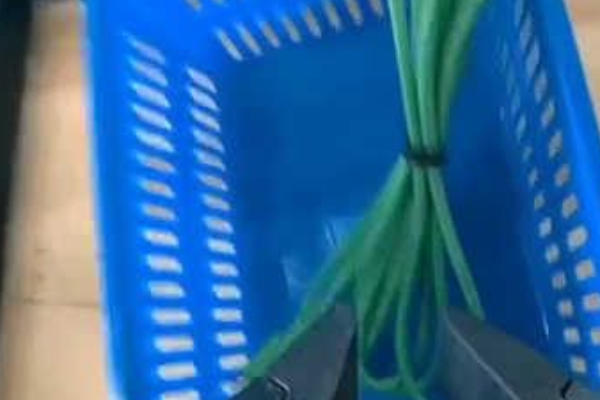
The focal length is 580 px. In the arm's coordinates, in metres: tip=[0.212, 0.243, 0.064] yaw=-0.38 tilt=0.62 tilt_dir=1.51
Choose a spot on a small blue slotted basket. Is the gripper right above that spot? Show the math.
Small blue slotted basket: pixel (247, 102)
Spot straight below the gripper: (423, 346)
Offset right in the picture: about -0.056 m
Offset up in the picture: about 0.082 m
Picture right, in the arm's axes = (cos(yaw), sin(yaw)) = (cos(-0.38), sin(-0.38)) = (0.929, -0.371)
Picture up, in the arm's axes = (-sin(yaw), cos(yaw)) = (0.371, 0.929)
Move = offset right * picture right + offset up * picture up = -0.056 * (0.929, -0.371) + 0.082 * (0.371, 0.929) = (-0.022, 0.097) m
Goal = tip + move = (0.212, 0.243) + (-0.022, 0.097) = (0.190, 0.340) m
Length of the move = sqrt((-0.022)^2 + 0.097^2) = 0.099 m
Lined up (within 0.02 m)? 0.099 >= 0.02, so no
